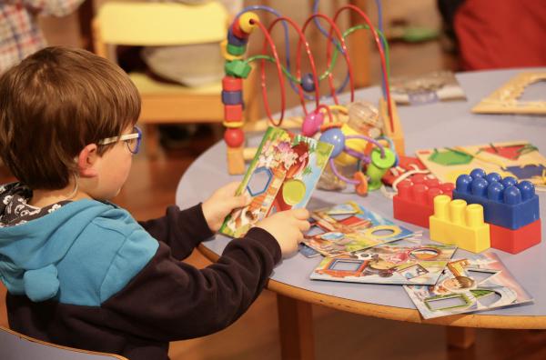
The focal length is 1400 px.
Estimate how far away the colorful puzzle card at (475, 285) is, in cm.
177.1
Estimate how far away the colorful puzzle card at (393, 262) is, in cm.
185.6
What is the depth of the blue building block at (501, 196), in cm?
187.9
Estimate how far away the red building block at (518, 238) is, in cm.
187.1
